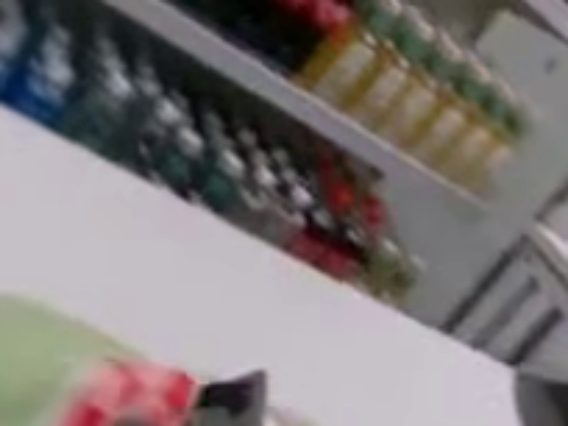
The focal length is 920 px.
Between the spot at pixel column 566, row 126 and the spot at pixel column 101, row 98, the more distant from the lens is the spot at pixel column 566, row 126.
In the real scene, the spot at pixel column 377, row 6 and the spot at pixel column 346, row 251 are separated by 0.42 m, point to point.
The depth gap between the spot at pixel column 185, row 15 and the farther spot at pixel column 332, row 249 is 0.30 m.
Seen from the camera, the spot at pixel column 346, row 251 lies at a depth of 1.55 m.
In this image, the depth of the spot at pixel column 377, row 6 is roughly 1.36 m.
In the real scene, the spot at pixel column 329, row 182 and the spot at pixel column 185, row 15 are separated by 0.43 m, point to point.
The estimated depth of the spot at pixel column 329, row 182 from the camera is 1.54 m.
